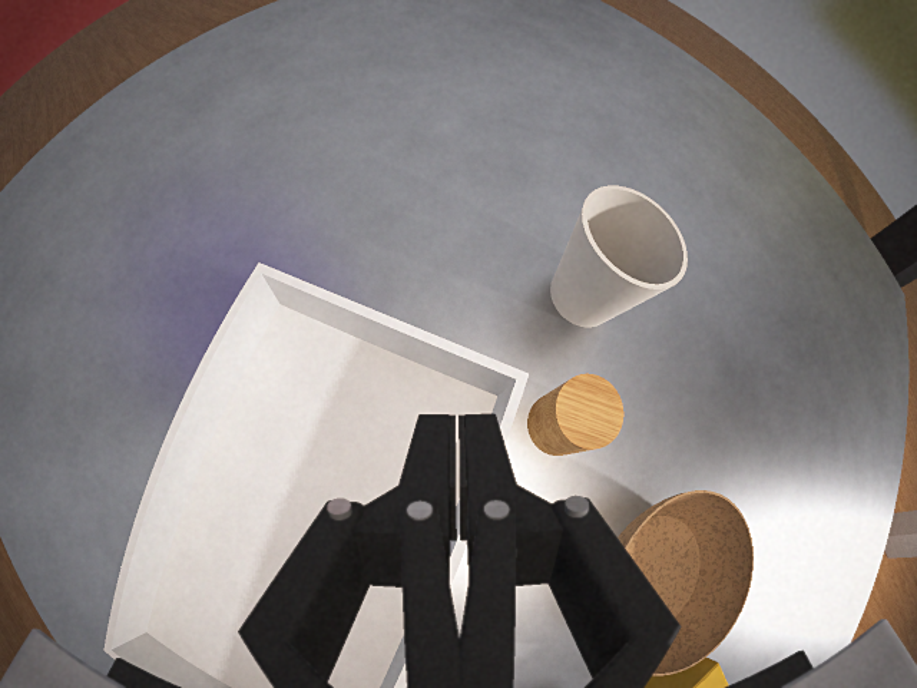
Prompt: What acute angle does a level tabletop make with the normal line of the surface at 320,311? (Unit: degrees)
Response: 0 deg

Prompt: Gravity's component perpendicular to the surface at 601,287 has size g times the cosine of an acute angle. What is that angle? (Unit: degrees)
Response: 82 deg

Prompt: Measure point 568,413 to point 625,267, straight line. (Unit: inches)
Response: 4.7 inches

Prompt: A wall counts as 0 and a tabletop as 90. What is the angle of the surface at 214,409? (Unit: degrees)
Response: 0 deg

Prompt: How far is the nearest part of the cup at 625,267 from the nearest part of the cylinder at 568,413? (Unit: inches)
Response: 1.7 inches

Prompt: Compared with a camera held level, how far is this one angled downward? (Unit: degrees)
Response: 69 deg

